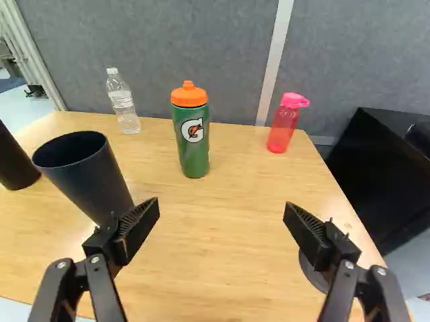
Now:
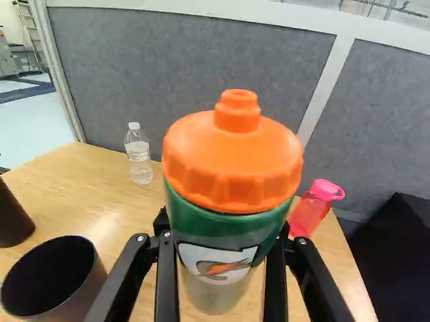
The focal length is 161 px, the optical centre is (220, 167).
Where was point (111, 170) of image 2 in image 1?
[100, 127]
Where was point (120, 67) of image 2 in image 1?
[87, 18]
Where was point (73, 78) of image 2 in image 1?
[42, 41]
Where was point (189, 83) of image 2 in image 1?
[158, 24]
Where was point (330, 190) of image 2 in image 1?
[296, 97]
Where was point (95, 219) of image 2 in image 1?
hidden
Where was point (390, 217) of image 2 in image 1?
[355, 130]
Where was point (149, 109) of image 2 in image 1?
[124, 61]
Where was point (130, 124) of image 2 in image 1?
[107, 71]
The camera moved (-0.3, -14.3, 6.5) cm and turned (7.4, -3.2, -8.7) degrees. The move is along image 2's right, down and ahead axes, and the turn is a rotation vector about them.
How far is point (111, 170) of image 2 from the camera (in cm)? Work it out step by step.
Same point in image 1: (100, 127)
Lens distortion: small
Corrected for the turn = (100, 127) rotated by (-7.4, 3.2, 8.7) degrees = (122, 134)
Parallax in y = 134 - 170 = -36 px
Pixels from centre = 134 - 167 = -33 px
Depth = (focal length * move down - pixels from centre * move ahead) / parallax = (161 * (-14.3) - (-33) * 6.5) / (-36) = (-2302.3 - (-214.5)) / (-36) = -2087.8 / (-36) = 58.0 cm
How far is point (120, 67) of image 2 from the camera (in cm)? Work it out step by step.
Same point in image 1: (87, 18)
Lens distortion: too large to triangulate
Estimated depth: about 51.1 cm
